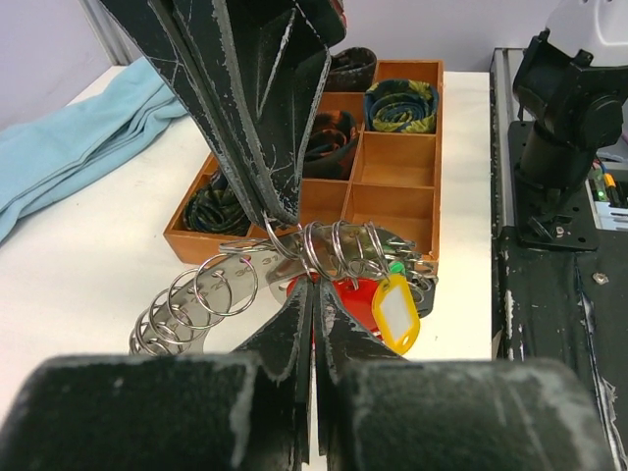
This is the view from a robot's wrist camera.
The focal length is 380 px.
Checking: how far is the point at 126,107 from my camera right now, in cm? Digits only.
55.3
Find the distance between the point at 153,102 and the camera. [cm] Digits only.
55.5
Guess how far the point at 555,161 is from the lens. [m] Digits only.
0.364
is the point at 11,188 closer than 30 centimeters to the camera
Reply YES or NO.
NO
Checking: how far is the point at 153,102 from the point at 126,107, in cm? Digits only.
4.0
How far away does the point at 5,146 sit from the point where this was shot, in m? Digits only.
0.515
